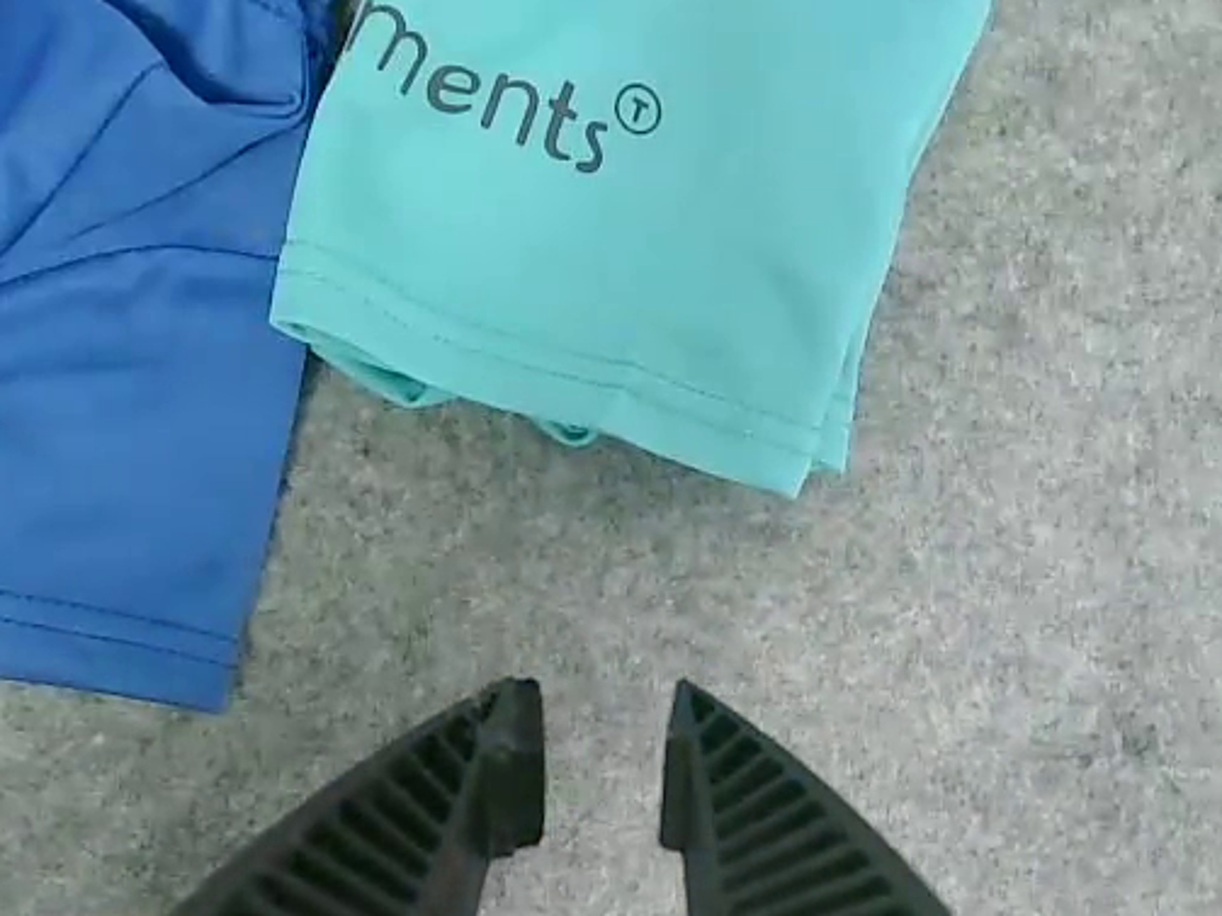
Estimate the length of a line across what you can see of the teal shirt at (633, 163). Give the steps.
True size ≈ 13.5 cm
Edge pixels: (327, 93), (900, 225)
Size in pixels = √((900 - 327)² + (225 - 93)²) = 588 px
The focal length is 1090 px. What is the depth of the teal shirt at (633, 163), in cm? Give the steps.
Distance = focal length × true size / size in pixels = 1090 × 13.5 / 588 = 25.0 cm
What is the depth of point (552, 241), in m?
0.247
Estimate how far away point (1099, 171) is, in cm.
31.3
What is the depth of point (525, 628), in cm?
27.1
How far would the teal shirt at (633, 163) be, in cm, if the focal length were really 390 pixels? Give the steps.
Distance = focal length × true size / size in pixels = 390 × 13.5 / 588 = 9.0 cm
